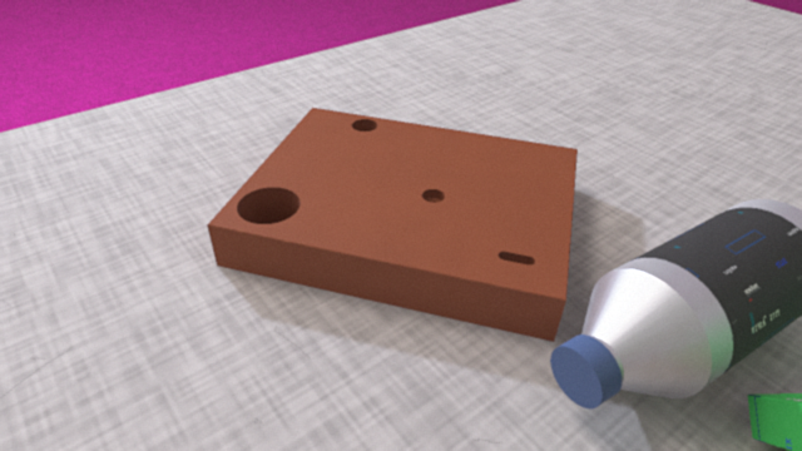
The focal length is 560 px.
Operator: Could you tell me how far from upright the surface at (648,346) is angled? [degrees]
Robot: 42
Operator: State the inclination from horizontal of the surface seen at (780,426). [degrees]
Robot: 90
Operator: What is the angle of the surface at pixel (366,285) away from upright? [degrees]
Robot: 0
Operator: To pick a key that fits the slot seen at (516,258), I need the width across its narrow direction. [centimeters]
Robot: 0.8
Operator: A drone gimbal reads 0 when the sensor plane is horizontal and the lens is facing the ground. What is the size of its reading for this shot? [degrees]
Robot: 51
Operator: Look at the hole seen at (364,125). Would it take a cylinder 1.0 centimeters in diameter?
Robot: yes
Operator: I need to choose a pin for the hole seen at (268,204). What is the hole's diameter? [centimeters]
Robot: 3.9
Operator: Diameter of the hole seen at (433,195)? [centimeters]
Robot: 1.5
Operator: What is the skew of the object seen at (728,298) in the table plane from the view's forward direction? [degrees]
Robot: 56
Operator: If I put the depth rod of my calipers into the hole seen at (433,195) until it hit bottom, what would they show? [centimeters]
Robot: 0.7
